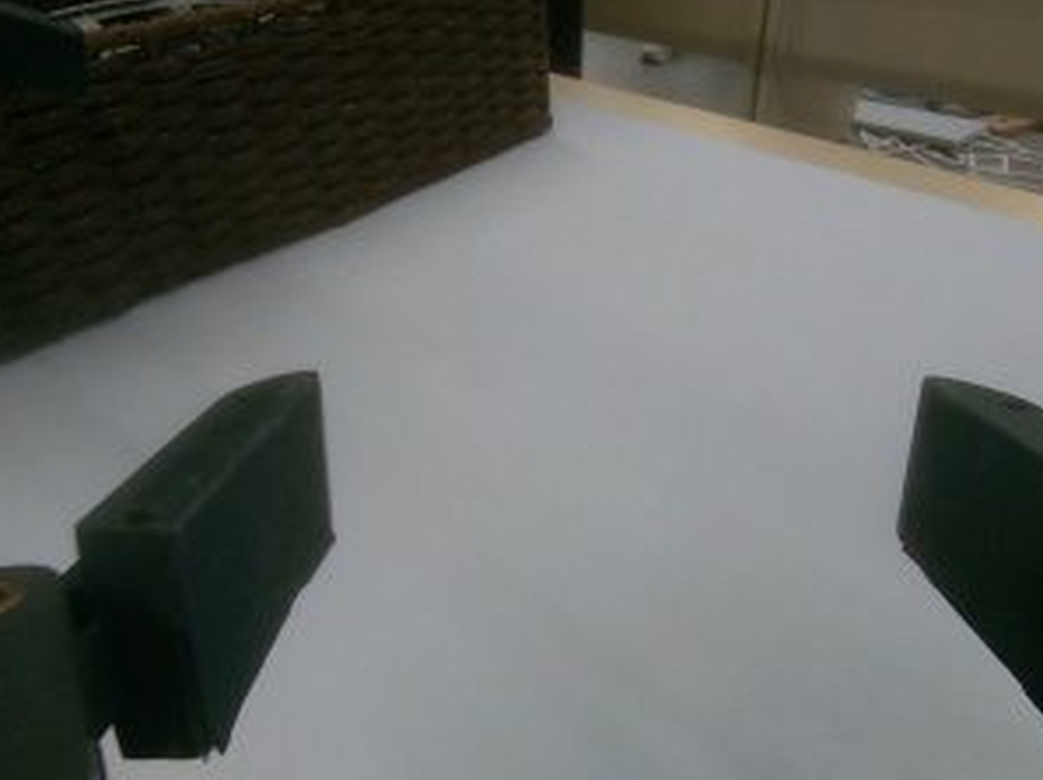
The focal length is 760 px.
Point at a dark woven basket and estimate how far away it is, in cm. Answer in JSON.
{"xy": [281, 106], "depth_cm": 38.3}
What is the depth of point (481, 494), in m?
0.263
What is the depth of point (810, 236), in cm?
40.4
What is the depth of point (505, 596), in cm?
23.0
